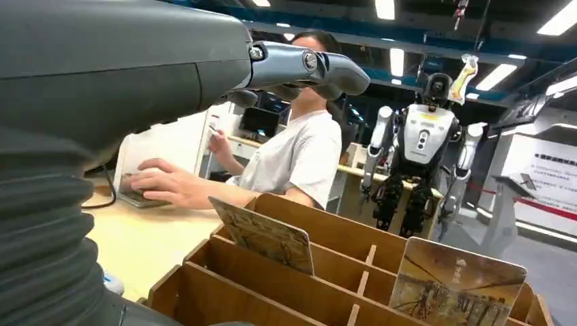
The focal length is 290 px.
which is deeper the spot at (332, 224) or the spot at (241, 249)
spot at (332, 224)
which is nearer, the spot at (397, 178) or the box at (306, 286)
box at (306, 286)
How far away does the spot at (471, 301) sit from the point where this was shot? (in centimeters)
14.2
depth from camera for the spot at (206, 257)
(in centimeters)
18.7
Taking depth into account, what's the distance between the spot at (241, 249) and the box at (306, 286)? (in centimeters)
4.5
